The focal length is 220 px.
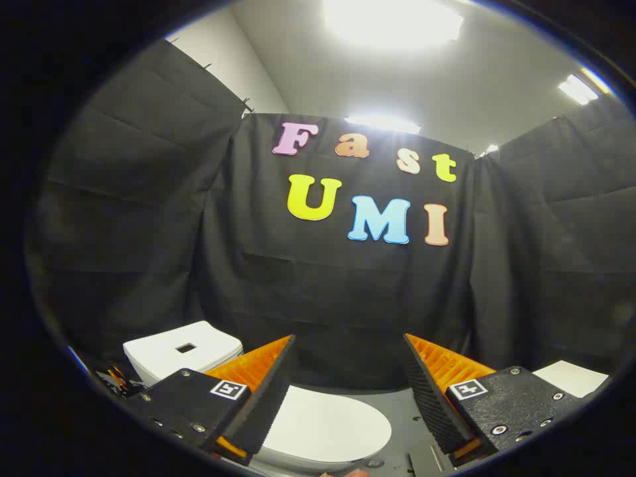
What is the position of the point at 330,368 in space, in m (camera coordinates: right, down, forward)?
(0.039, 0.859, 1.045)

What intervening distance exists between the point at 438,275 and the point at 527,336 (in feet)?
2.24

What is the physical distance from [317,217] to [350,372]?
42.44 inches

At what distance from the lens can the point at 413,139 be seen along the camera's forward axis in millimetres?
1390

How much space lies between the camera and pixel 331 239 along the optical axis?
1235 millimetres

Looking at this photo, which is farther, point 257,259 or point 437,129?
point 437,129

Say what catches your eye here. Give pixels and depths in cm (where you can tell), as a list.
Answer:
- dark floor [399, 404]: 86.5 cm
- lid [330, 424]

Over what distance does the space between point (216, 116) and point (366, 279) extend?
1582 mm

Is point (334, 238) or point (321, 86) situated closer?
point (334, 238)

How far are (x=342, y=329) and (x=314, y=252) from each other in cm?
52.2

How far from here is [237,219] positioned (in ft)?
3.96

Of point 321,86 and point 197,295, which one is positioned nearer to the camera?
point 197,295

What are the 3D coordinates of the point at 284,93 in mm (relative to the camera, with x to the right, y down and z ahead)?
(-636, -2510, 2557)

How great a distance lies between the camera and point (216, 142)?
1.22m

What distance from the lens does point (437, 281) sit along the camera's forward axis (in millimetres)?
1116

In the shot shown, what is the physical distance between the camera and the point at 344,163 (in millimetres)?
1367

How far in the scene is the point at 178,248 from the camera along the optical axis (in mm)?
1020

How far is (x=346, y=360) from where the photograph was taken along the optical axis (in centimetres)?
105.0
